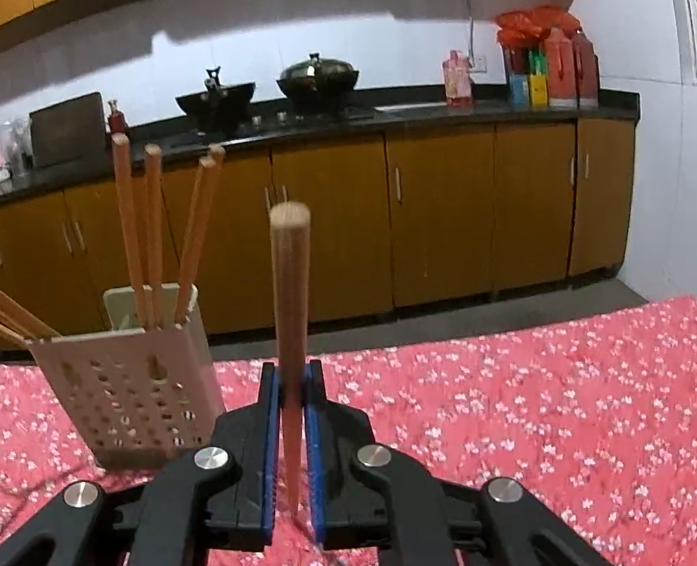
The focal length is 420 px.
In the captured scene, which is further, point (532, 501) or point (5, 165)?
point (5, 165)

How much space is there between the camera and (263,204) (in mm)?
1377

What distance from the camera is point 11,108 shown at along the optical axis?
1.496 meters

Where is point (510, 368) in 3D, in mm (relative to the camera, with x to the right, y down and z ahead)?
(170, 89, 412)

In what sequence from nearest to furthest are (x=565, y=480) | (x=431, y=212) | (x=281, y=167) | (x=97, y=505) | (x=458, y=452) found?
(x=97, y=505), (x=565, y=480), (x=458, y=452), (x=281, y=167), (x=431, y=212)

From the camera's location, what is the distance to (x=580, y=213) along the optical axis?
156.7cm

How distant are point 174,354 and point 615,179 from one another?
6.140ft

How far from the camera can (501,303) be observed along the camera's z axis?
1.713 metres

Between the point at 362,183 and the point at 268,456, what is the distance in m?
1.369

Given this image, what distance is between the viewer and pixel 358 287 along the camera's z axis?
157.2 centimetres

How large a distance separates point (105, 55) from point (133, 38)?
0.521ft

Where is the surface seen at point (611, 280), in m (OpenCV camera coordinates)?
(1.295, -0.002, 1.785)

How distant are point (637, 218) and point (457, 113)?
0.995 metres

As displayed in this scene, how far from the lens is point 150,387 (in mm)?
272

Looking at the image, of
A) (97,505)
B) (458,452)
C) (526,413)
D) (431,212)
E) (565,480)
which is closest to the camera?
(97,505)

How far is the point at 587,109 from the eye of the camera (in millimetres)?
1442

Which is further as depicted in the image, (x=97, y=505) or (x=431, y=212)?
(x=431, y=212)

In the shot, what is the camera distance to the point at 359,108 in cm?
168.0

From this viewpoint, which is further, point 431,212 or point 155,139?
point 155,139

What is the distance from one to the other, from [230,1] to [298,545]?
6.454 ft

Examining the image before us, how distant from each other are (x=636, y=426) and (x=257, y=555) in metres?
0.339

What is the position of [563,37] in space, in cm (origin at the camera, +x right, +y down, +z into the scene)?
(97.4, -103.2, 143.1)

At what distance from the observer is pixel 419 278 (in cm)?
159.4
